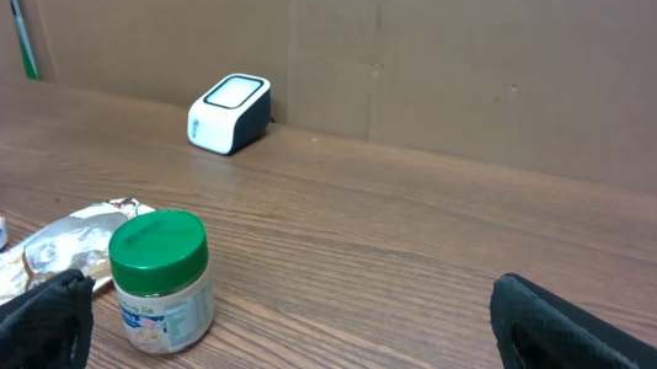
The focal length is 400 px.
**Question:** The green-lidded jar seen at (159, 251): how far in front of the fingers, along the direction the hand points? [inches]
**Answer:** 5.5 in

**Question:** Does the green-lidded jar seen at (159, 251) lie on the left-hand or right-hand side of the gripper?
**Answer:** left

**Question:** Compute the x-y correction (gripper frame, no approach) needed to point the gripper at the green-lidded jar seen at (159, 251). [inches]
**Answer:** left by 3.8 in, then down by 4.1 in

